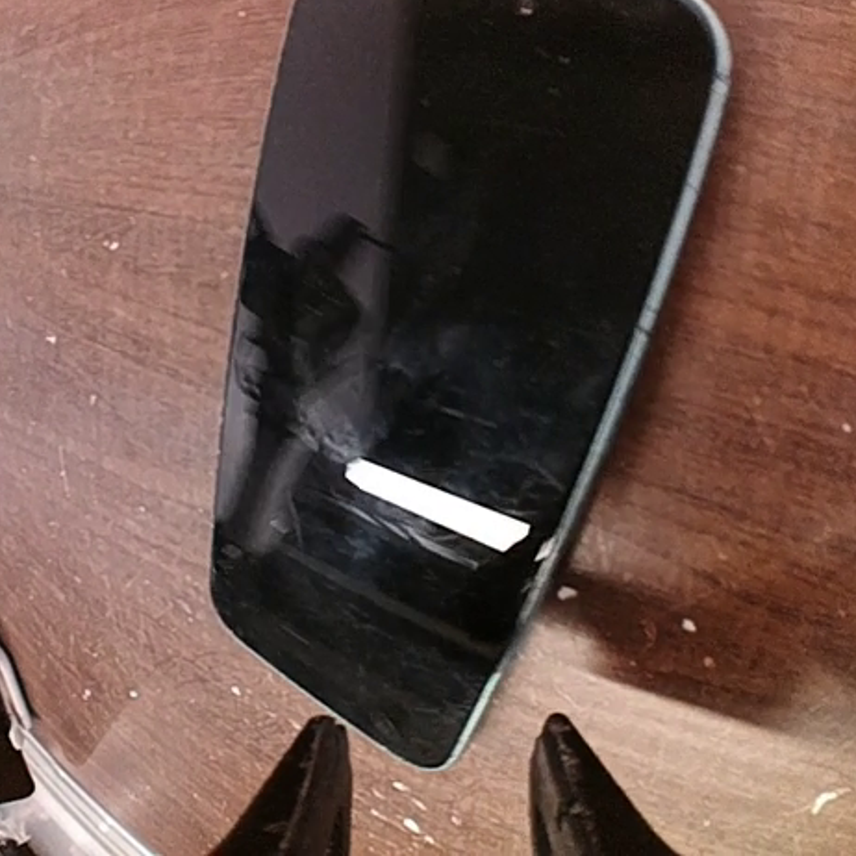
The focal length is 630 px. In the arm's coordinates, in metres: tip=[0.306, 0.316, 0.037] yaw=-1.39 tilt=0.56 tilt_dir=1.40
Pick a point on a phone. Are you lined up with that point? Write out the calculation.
Phone: pixel (486, 147)
Going straight down, the gripper lands at: (480, 692)
Error right in the picture ≈ 0.001 m
Error up in the picture ≈ 0.090 m
Picture right, in the arm's axes = (cos(yaw), sin(yaw)) = (cos(-1.39), sin(-1.39)) = (0.180, -0.984)
Picture up, in the arm's axes = (-sin(yaw), cos(yaw)) = (0.984, 0.180)
Move = error right · picture right + error up · picture up = 0.001 · (0.180, -0.984) + 0.090 · (0.984, 0.180) = (0.089, 0.015) m
Goal = tip + move = (0.306, 0.316) + (0.089, 0.015) = (0.395, 0.331) m
Distance to move = √(0.089² + 0.015²) = 0.090 m
Lined up (within 0.02 m)? 0.090 ≥ 0.02, so no
